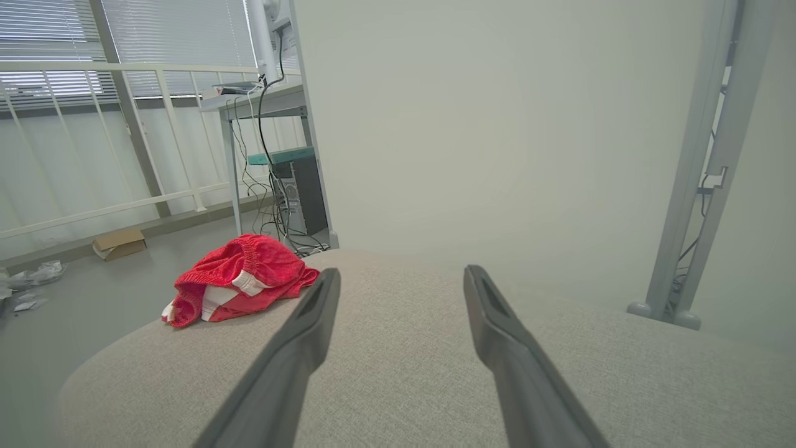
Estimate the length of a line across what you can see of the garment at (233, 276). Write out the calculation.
Actual size: about 9.5 cm
Opposite edges: (222, 246), (248, 314)
Size in the image = sqrt((248 - 222)^2 + (314 - 246)^2) = 73 px
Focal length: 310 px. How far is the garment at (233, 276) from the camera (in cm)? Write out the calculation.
Distance from the camera = focal length * actual size / size in the image = 310 * 9.5 / 73 = 40.3 cm
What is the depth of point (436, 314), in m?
0.367
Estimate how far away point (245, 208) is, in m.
2.234
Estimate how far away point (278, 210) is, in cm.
176.4
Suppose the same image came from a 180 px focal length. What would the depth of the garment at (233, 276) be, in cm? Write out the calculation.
Distance from the camera = focal length * actual size / size in the image = 180 * 9.5 / 73 = 23.4 cm
